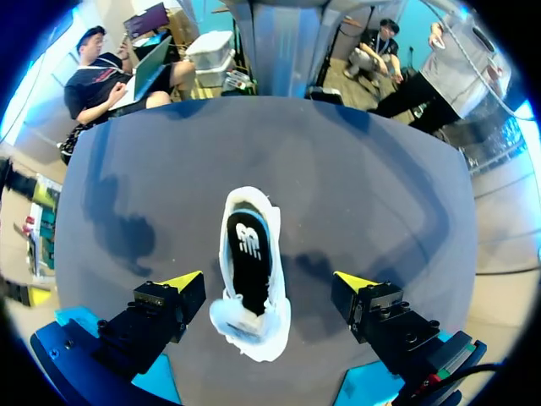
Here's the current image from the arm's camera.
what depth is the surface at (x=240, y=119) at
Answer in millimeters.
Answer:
The camera is 374 millimeters from the surface at (x=240, y=119).
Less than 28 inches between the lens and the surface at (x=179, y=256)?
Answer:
Yes.
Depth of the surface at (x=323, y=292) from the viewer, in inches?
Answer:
Around 11.5 inches.
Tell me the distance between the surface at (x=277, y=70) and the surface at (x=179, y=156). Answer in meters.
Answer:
0.515 meters or so.
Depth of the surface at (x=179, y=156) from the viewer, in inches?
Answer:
I'd say 13.9 inches.
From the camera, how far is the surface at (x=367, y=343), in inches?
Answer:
It's 10.2 inches away.
